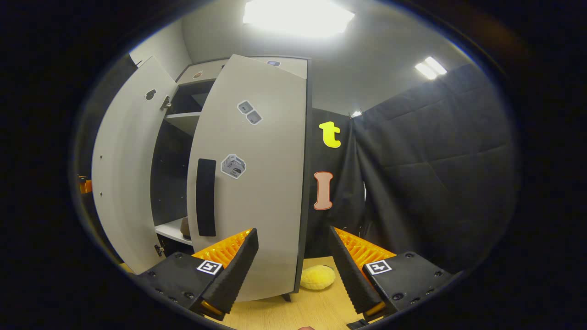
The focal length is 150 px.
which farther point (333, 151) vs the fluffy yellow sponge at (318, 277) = point (333, 151)
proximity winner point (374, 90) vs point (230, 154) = point (230, 154)
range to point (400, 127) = 70.6 cm
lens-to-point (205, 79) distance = 36.0 cm
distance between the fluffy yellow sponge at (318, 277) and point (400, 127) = 101.6 cm
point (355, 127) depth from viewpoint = 115.3 cm
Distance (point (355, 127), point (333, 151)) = 34.8 cm
